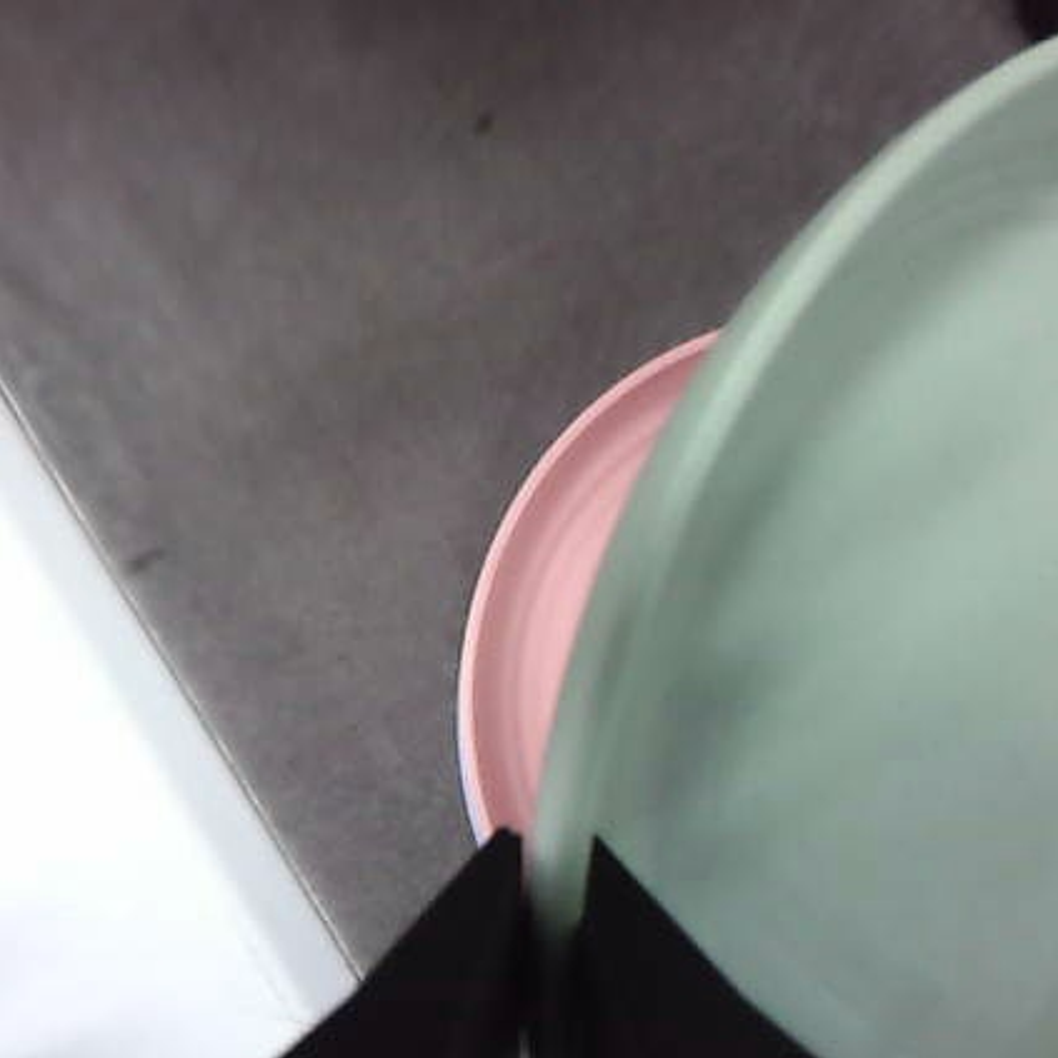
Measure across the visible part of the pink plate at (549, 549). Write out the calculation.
True span: about 11.3 cm
Opposite edges: (466, 804), (626, 377)
Span in pixels = sqrt((626 - 466)^2 + (804 - 377)^2) = 456 px
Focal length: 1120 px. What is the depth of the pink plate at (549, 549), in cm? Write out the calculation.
Distance from the camera = focal length * true span / span in pixels = 1120 * 11.3 / 456 = 27.8 cm
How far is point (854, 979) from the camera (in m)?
0.148
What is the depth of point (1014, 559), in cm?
14.1
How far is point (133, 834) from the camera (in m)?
0.289
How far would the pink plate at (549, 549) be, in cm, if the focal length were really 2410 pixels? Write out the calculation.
Distance from the camera = focal length * true span / span in pixels = 2410 * 11.3 / 456 = 59.7 cm
